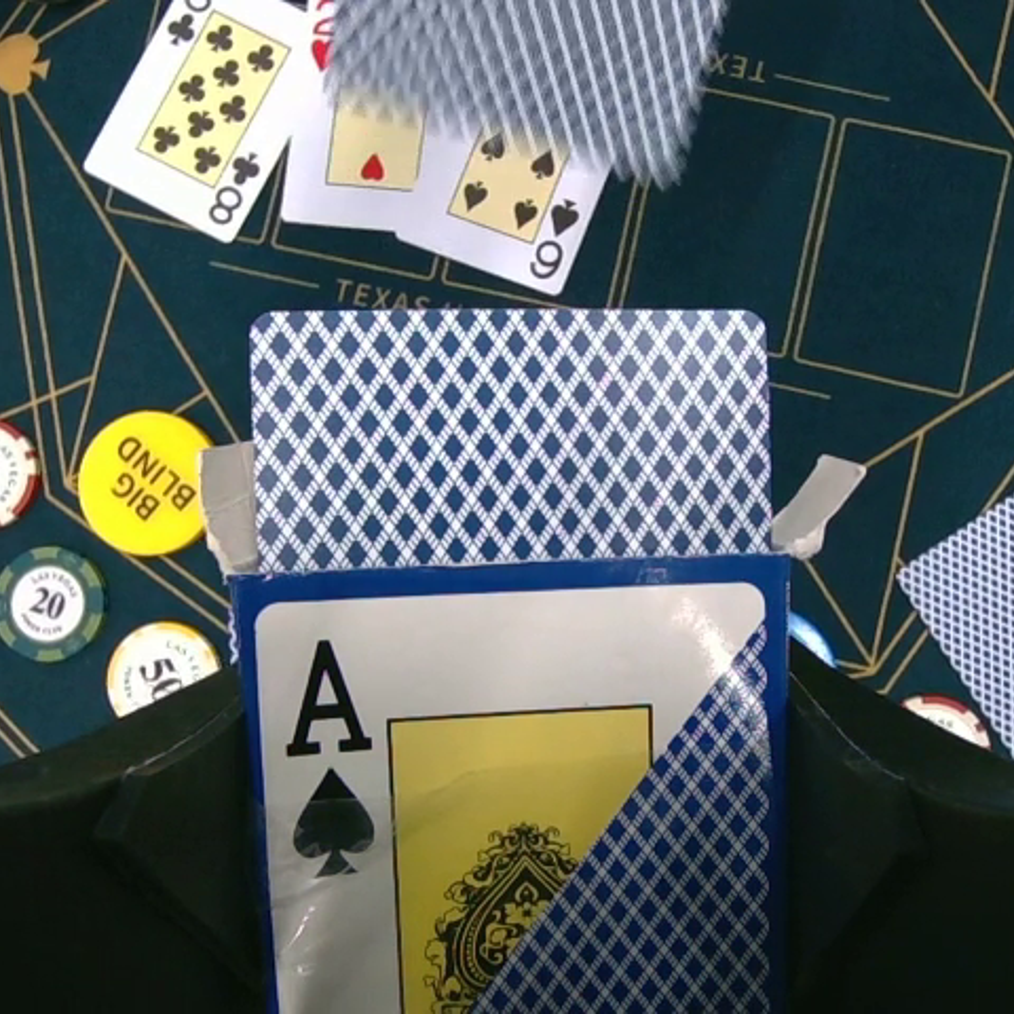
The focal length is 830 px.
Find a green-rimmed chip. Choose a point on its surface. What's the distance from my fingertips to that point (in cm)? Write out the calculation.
Where the fingertips would meet: at (539, 622), depth: about 14.9 cm
Green-rimmed chip: at (51, 590), depth: about 28.8 cm
Forward = object depth - fingertip depth = 28.8 - 14.9 = 13.9 cm
Right of the fingertips: about -17.8 cm
Down from the fingertips: about 0.7 cm
Distance = sqrt(forward^2 + right^2 + down^2) = sqrt(13.9^2 + (-17.8)^2 + 0.7^2) = 22.6 cm
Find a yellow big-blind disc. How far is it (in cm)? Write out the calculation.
Position in the image: (140, 465)
Edge pixels: (135, 554), (149, 411)
Apparent span = sqrt((149 - 135)^2 + (554 - 411)^2) = 144 px
Real span: about 5.0 cm
Distance = focal length * real span / apparent span = 830 * 5.0 / 144 = 28.8 cm
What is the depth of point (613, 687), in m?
0.10
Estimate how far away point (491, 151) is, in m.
0.29
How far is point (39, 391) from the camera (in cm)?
29.4
